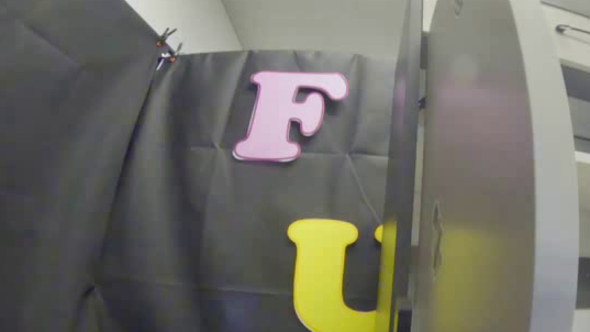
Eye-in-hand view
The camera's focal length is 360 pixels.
Distance, pixel (251, 168) to pixel (287, 256)? Answer in inches. Round it.
10
How far is it from pixel (299, 212) over to pixel (279, 4)? Answer in inches. Round it.
67
Tell me how far it is between pixel (351, 57) and pixel (225, 80). Answer in inches. Round it.
14
